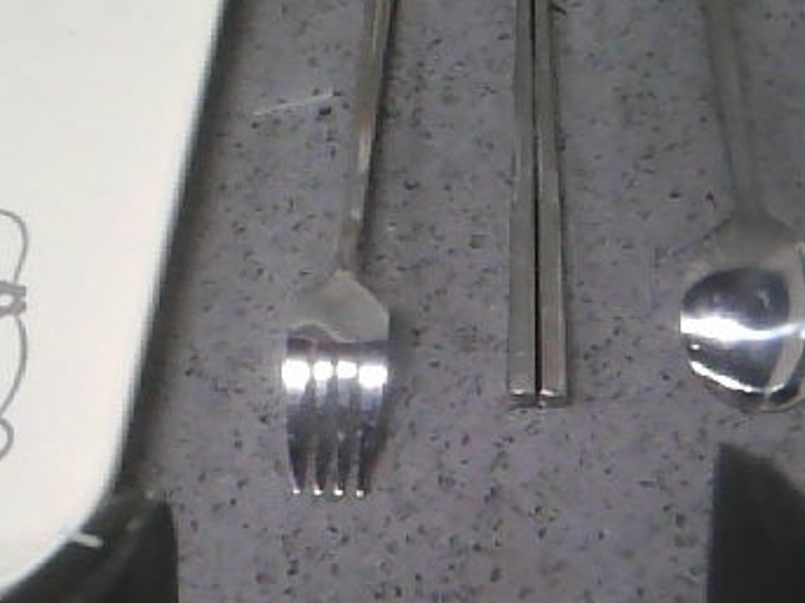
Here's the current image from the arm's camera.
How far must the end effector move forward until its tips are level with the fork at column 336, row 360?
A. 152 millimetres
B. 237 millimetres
A
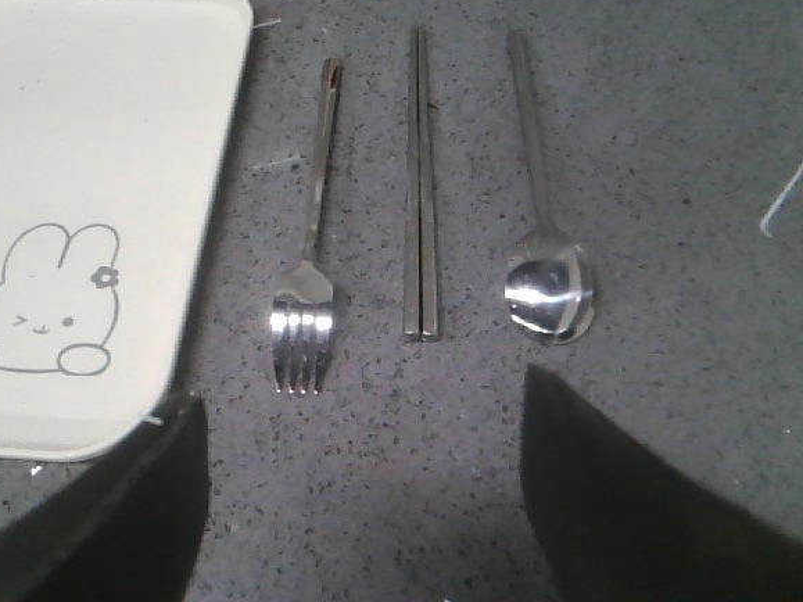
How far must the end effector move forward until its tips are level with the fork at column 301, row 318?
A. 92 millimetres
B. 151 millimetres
B
